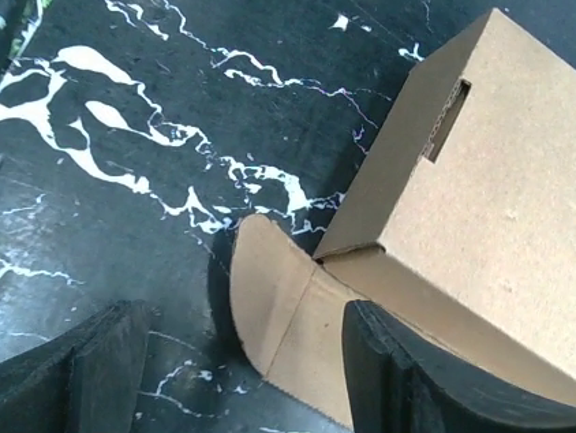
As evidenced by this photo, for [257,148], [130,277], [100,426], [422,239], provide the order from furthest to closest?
[257,148] > [130,277] > [422,239] > [100,426]

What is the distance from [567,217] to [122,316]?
0.452ft

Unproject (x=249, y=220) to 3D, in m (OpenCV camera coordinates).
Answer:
(-0.013, 0.001, 0.179)

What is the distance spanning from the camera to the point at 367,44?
223mm

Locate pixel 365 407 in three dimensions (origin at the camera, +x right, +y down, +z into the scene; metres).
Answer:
(0.016, 0.040, 0.112)

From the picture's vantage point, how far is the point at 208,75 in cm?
20.0

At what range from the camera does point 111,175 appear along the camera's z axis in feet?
0.604

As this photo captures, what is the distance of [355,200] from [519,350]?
2.83 inches

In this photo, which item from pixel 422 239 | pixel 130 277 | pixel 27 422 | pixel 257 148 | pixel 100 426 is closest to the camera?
pixel 27 422

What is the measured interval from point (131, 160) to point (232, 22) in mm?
66

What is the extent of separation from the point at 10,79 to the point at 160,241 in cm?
7.4

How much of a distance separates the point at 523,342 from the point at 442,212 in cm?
4.6

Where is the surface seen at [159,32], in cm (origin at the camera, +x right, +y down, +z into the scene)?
(-4.7, -6.7, 19.8)

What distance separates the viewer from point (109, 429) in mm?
113

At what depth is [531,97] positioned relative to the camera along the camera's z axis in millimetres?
175

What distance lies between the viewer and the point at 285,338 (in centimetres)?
18.5

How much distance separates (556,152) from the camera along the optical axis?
17.5 centimetres

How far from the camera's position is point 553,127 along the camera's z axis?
0.176m

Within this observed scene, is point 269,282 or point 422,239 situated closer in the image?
point 422,239

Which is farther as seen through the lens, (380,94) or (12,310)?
(380,94)

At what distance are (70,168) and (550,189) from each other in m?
0.157

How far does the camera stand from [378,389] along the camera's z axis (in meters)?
0.102

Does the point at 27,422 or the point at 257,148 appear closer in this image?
the point at 27,422
